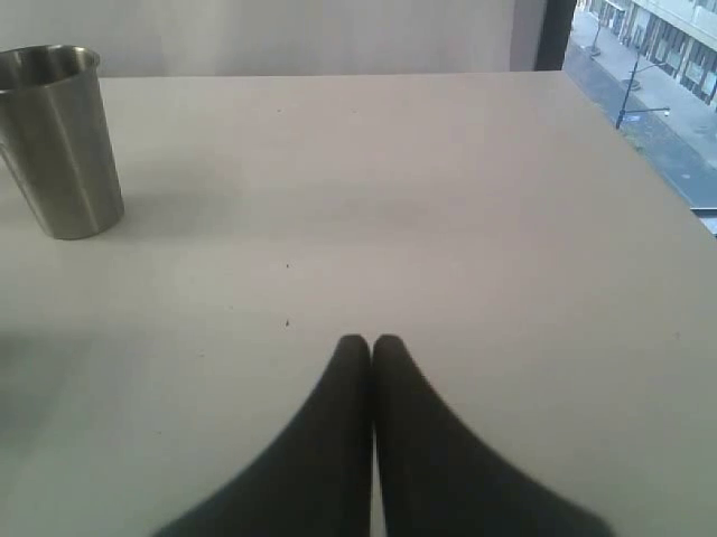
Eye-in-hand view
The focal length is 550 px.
Input: What distance is the spot at <255, 93> from the camera at? Answer in centimetres.
Output: 68.9 cm
Input: Q: distance between the spot at <711, 434> and the spot at <504, 113>? Answer in centimetres.
Output: 43.3 cm
Input: Quick one: depth of the spot at <300, 49>? Answer in centimetres.
Output: 78.6 cm
Input: The spot at <504, 113> — depth? Answer in centimetres.
Output: 64.5 cm
Input: Judging from the image, how far is the spot at <381, 283> from the spot at <300, 49>? Answer in centimetres.
Output: 50.8 cm
